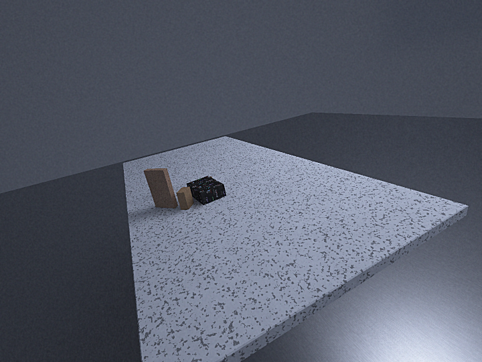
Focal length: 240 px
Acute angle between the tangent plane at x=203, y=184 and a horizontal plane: 0°
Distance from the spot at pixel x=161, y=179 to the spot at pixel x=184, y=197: 10 cm
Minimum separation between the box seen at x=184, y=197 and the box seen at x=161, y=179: 3 cm
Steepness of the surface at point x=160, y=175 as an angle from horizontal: 90°
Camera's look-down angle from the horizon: 22°
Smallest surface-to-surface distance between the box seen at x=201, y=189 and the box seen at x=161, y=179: 6 cm
